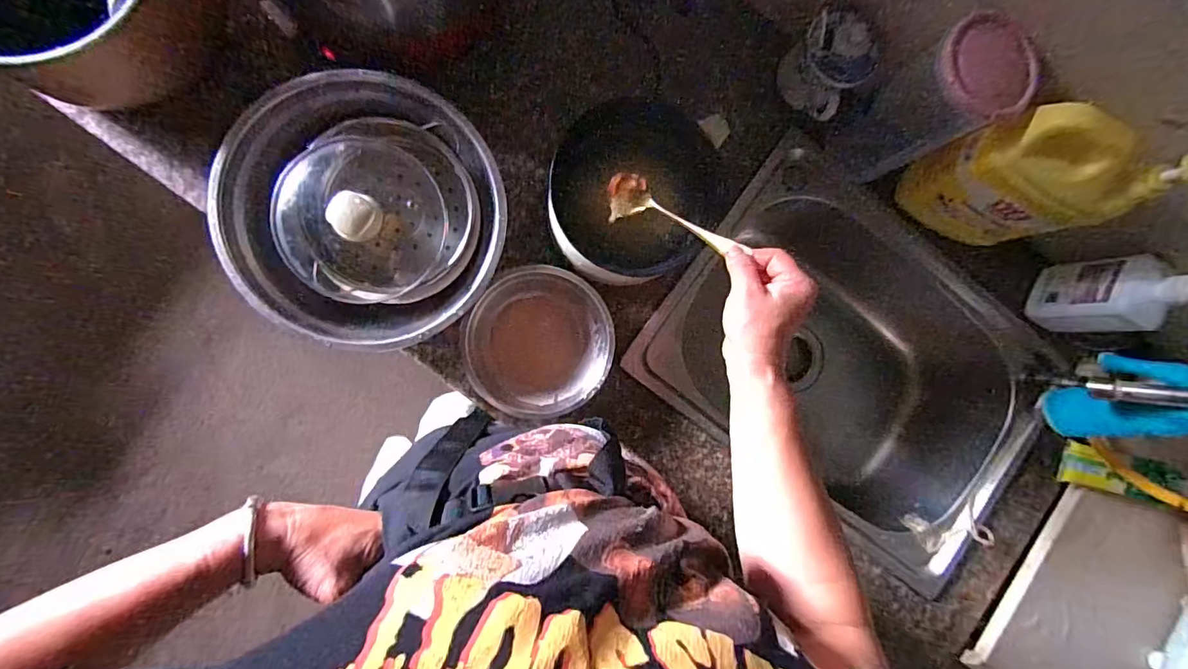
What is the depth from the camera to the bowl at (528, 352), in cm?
59.0
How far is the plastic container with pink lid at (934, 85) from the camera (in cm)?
55.9
